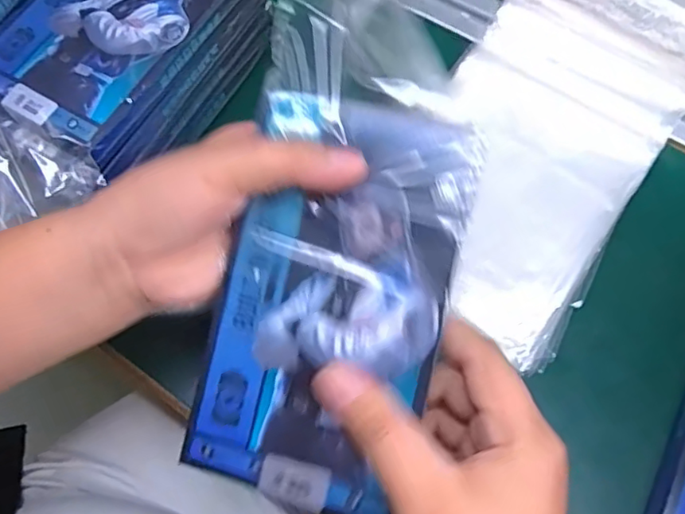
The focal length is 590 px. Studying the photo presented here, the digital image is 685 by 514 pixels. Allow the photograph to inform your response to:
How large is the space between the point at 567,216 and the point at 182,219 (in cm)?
21.5

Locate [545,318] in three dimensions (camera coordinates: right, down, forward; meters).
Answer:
(0.108, 0.033, 0.316)

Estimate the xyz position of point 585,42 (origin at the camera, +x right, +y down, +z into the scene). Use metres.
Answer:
(0.148, -0.131, 0.363)

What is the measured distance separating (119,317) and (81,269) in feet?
0.101

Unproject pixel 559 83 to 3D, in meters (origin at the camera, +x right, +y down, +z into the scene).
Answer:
(0.132, -0.105, 0.361)

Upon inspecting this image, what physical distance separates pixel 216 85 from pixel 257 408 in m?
0.211

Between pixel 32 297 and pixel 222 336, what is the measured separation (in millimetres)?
82

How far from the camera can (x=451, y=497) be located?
0.664ft

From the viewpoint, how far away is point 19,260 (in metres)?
0.245

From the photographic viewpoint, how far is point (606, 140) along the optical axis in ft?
1.134

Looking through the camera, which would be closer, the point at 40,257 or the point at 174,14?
the point at 40,257

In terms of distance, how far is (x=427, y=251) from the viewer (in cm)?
23.5

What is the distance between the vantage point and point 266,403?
24.4 centimetres

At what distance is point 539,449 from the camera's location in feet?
0.680

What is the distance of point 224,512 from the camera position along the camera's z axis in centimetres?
42.2

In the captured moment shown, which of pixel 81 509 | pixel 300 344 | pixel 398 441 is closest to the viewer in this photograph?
pixel 398 441

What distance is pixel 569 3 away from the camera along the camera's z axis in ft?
1.212

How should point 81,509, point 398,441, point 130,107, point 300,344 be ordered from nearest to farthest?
point 398,441 < point 300,344 < point 130,107 < point 81,509

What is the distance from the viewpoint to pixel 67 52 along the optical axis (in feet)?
1.037

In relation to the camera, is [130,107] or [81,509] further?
[81,509]

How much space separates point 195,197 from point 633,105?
10.50 inches

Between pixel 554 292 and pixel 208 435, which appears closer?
pixel 208 435

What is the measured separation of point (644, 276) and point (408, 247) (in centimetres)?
16.8
